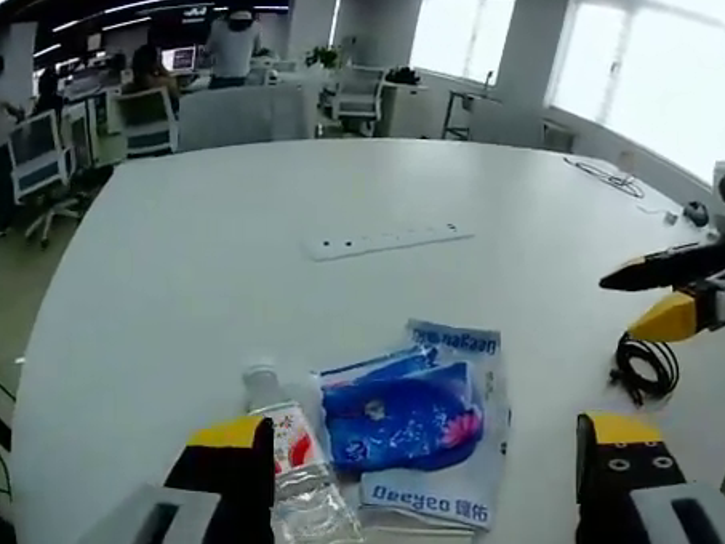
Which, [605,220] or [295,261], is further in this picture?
[605,220]

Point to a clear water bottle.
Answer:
(298, 477)

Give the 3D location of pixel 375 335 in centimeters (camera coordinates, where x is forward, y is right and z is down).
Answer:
(36.2, 1.3, 6.8)

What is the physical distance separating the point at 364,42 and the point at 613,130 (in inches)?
183.66

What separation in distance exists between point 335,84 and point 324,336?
313.5 cm

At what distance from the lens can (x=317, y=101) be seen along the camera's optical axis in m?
2.874

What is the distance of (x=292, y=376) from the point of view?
0.308 meters

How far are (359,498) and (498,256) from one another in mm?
424

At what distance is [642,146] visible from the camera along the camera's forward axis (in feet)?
5.271

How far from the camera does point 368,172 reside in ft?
2.510

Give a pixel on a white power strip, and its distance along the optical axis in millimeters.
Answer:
[384,237], 530 millimeters

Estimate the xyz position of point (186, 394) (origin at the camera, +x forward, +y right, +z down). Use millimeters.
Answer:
(276, -173, 113)

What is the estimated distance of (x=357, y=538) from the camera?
0.172 meters

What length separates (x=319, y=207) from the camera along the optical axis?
1.956 ft

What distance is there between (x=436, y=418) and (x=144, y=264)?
436mm

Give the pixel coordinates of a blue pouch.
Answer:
(400, 420)

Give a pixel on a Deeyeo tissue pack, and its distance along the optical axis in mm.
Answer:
(456, 487), 217 mm

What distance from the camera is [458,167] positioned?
0.880m

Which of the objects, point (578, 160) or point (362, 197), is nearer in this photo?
point (362, 197)

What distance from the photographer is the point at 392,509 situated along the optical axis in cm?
19.2

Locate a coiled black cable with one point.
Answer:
(645, 367)

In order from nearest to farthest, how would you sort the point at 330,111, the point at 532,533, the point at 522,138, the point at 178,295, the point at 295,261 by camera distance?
the point at 532,533 < the point at 178,295 < the point at 295,261 < the point at 522,138 < the point at 330,111

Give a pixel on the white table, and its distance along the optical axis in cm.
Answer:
[208, 276], 41.6 cm
